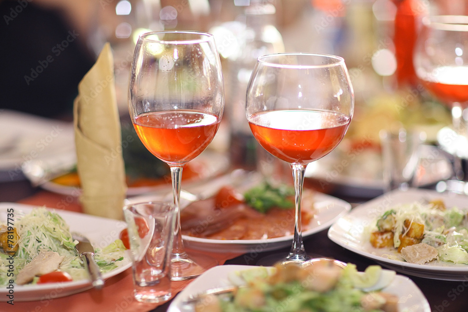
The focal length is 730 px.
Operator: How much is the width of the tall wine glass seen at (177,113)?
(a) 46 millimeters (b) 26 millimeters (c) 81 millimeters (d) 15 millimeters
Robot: c
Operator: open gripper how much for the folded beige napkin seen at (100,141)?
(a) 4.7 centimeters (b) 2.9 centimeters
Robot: a
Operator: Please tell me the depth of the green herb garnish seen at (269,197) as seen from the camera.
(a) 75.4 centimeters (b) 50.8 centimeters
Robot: a
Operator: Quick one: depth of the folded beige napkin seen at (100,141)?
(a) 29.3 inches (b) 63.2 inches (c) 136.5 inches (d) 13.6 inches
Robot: a
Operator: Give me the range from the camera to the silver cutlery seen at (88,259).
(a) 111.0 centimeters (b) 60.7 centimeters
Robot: b
